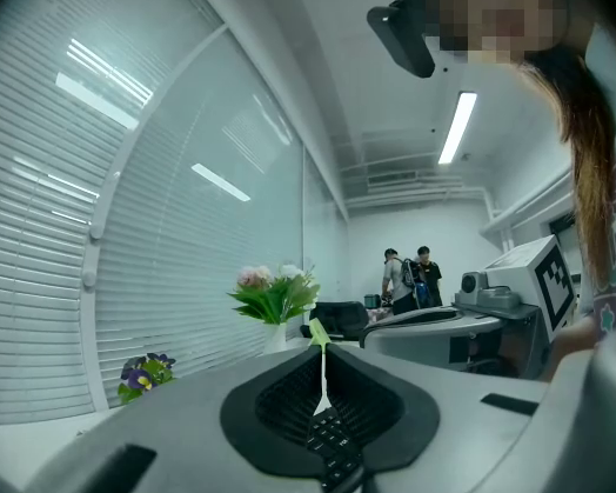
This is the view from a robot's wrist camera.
Point to a long ceiling strip light.
[459, 128]
Could you tell me how far apart the surface at [383, 135] and the surface at [433, 115] really are?
0.84 m
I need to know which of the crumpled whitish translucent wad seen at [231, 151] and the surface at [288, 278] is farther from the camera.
Can't see any crumpled whitish translucent wad
